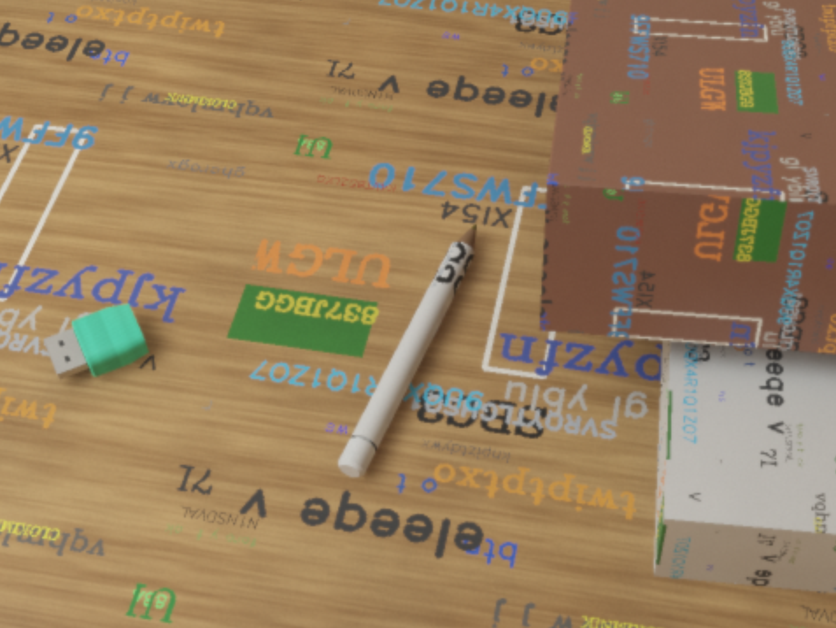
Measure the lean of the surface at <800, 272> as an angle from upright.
14 degrees
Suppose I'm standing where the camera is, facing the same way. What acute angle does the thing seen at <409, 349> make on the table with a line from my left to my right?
67 degrees
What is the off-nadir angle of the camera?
37 degrees
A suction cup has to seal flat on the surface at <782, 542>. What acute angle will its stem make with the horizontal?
0 degrees
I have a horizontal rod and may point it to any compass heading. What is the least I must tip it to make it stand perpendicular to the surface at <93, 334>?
90 degrees
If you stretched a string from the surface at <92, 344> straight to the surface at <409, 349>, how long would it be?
4 in
